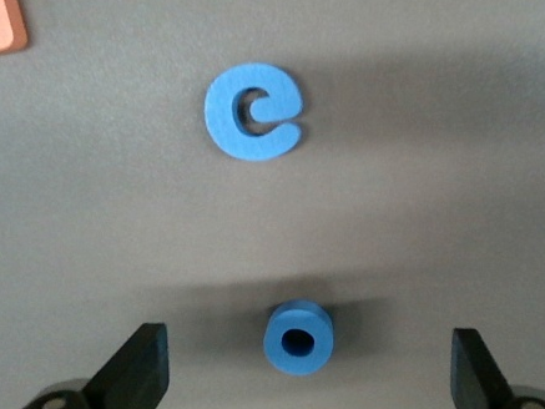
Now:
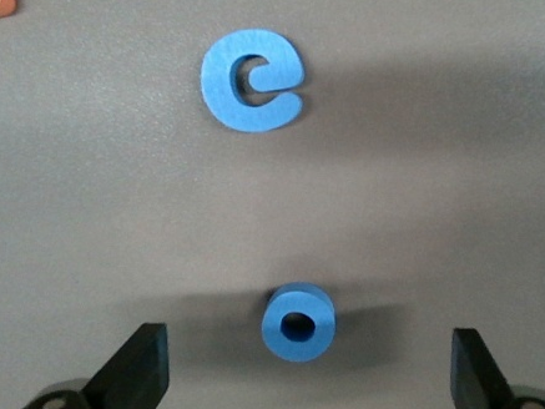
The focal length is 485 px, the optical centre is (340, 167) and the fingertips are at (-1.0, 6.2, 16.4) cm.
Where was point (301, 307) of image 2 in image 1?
[301, 324]
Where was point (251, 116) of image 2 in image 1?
[252, 145]
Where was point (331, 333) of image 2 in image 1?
[329, 347]
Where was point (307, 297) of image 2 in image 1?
[306, 315]
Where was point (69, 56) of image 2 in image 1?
[78, 88]
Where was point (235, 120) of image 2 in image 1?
[237, 149]
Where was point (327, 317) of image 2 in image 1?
[326, 333]
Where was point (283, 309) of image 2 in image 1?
[284, 326]
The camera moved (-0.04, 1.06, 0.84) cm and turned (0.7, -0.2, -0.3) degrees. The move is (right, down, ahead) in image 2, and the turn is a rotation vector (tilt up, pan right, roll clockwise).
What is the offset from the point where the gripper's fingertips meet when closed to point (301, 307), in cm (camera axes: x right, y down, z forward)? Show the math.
Same point in image 1: (301, 324)
Lens distortion: small
Without the rotation = (301, 324) rotated by (-0.7, 0.2, 0.3) degrees = (302, 330)
Parallax in y = 330 − 307 = 23 px
Pixels from centre = 330 − 167 = 163 px
Depth = (focal length × move down − pixels from centre × move ahead) / parallax = (485 × 1.06 − 163 × 0.84) / 23 = (514.1 − 136.92) / 23 = 377.18 / 23 = 16.4 cm
Right of the camera = (x − centre x) × depth / focal length = (301 − 340) × 16.4 / 485 = -1.3 cm
Down from the camera = (y − centre y) × depth / focal length = (307 − 167) × 16.4 / 485 = 4.7 cm
From the fingertips = (right, down, depth) − fingertips = (-1.3, 4.7, 16.4) − (-1.0, 6.2, 16.4) = (-0.3, -1.5, 0.0) cm
Between the fingers? maybe
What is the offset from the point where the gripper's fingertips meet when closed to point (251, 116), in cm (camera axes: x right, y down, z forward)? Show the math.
Same point in image 1: (252, 145)
Lens distortion: small
Without the rotation = (252, 145) rotated by (-0.7, 0.2, 0.3) degrees = (254, 150)
Parallax in y = 150 − 116 = 34 px
Pixels from centre = 150 − 167 = -17 px
Depth = (focal length × move down − pixels from centre × move ahead) / parallax = (485 × 1.06 − (-17) × 0.84) / 34 = (514.1 − (-14.28)) / 34 = 528.38 / 34 = 15.5 cm
Right of the camera = (x − centre x) × depth / focal length = (251 − 340) × 15.5 / 485 = -2.8 cm
Down from the camera = (y − centre y) × depth / focal length = (116 − 167) × 15.5 / 485 = -1.6 cm
From the fingertips = (right, down, depth) − fingertips = (-2.8, -1.6, 15.5) − (-1.0, 6.2, 16.4) = (-1.8, -7.8, -0.9) cm
Between the fingers? no
